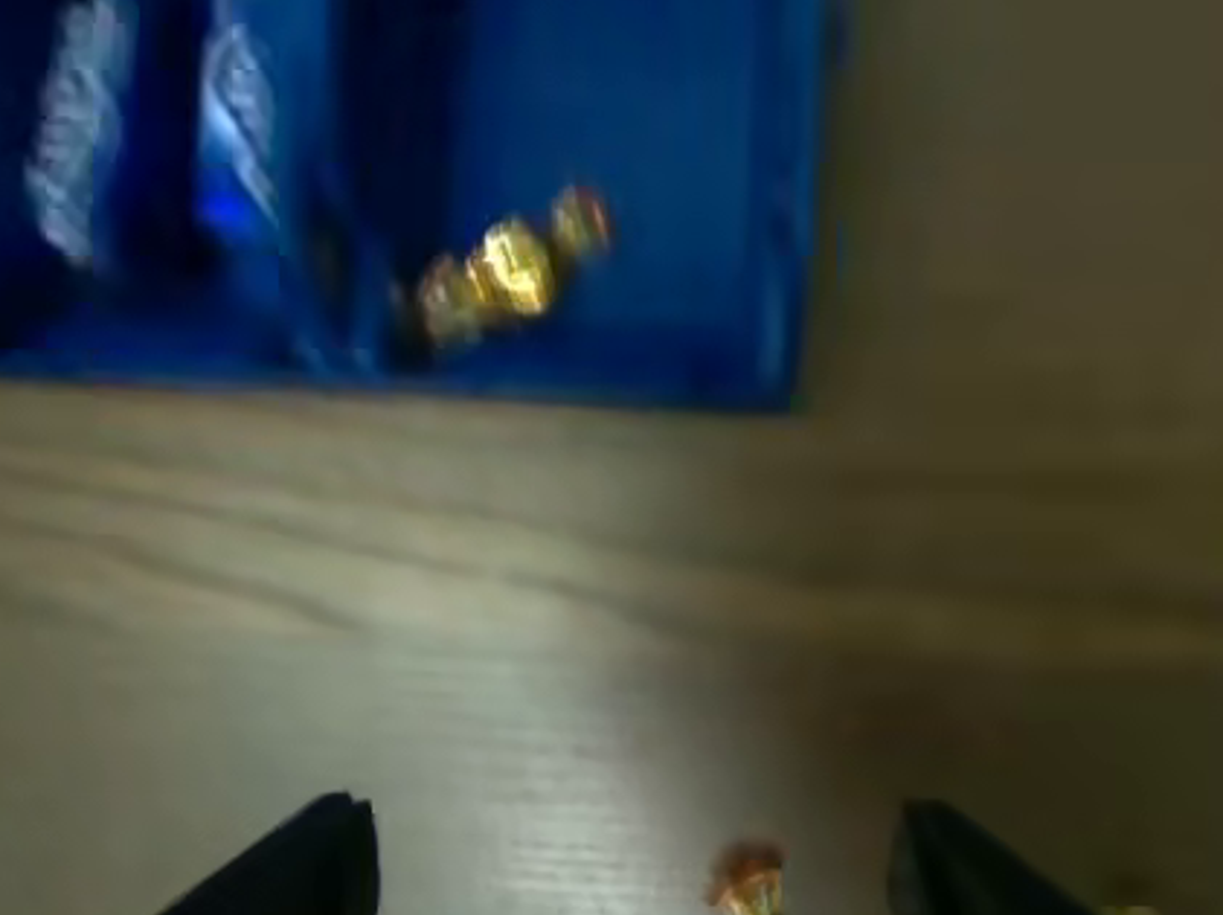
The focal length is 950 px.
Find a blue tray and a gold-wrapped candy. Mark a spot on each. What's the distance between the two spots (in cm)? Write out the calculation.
Blue tray: pixel (518, 88), depth ≈ 26.2 cm
Gold-wrapped candy: pixel (492, 291), depth ≈ 24.8 cm
Difference in the image plane ≈ 6.0 cm
Depth difference = 26.2 − 24.8 = 1.4 cm
Total distance = √(difference in the image plane² + depth difference²) = √(6.0² + 1.4²) = 6.2 cm
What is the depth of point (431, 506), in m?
0.255
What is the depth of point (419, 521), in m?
0.254
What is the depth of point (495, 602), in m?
0.252
